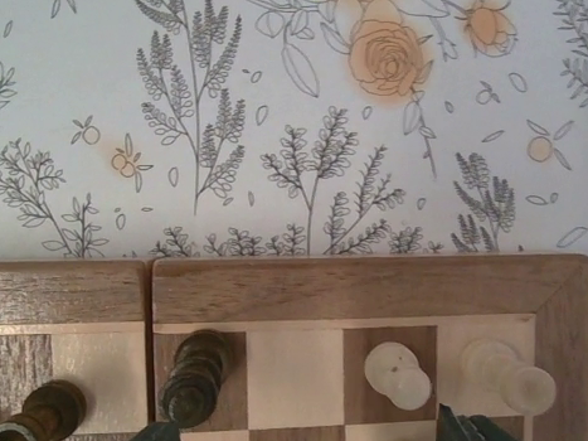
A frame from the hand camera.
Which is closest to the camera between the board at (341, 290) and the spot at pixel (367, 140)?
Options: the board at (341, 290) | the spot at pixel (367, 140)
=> the board at (341, 290)
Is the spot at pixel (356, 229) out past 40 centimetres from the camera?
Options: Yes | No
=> No
